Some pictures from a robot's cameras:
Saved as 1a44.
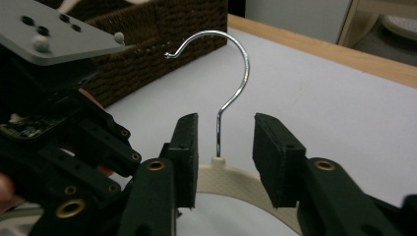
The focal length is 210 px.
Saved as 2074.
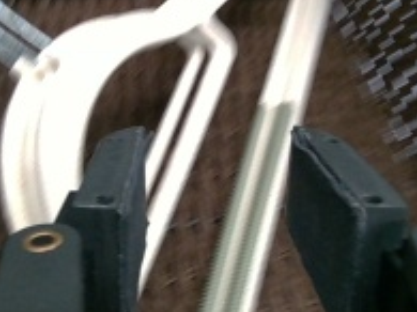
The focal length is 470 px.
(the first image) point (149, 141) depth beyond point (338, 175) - 20.9 cm
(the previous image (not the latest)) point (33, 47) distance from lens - 9.3 cm
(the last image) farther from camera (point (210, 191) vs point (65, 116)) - point (210, 191)
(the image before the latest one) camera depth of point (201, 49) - 38.9 cm
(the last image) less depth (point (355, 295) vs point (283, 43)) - point (355, 295)
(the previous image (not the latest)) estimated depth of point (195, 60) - 39.9 cm
